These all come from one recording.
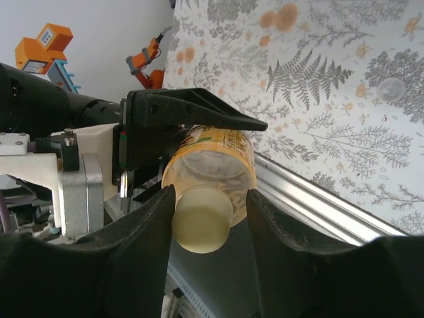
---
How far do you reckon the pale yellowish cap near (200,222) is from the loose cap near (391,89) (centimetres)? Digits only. 36.9
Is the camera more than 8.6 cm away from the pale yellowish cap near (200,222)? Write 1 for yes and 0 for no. 1
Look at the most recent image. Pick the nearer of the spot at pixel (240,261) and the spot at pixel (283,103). spot at pixel (283,103)
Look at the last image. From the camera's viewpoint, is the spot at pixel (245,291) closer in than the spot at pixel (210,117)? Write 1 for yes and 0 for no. 0
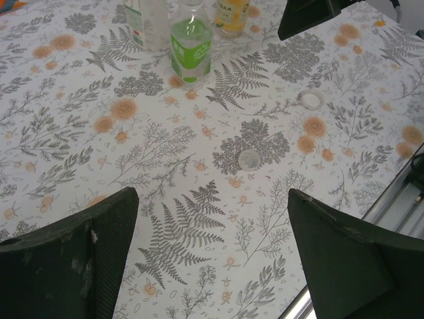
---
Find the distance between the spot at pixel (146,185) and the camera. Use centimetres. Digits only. 37.9
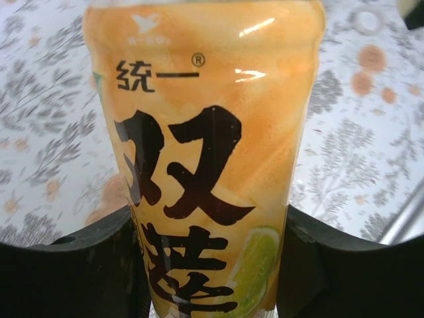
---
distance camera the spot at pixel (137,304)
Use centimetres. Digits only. 9.4
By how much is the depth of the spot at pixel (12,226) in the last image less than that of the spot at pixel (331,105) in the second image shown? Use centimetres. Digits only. 19.2
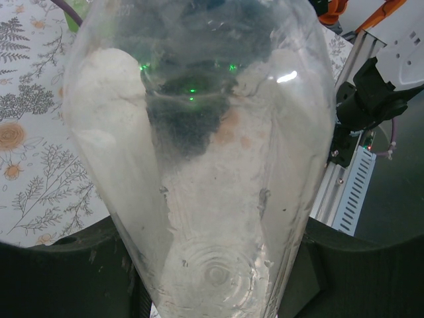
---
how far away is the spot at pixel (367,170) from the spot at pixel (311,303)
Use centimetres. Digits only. 48.7
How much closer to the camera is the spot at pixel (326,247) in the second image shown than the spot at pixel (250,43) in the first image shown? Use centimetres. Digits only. 42.8
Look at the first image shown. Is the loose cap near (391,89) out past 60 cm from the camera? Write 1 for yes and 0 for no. 0
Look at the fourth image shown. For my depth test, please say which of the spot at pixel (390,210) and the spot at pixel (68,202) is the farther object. spot at pixel (390,210)
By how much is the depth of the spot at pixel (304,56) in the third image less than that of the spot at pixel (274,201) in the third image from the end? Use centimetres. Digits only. 32.3
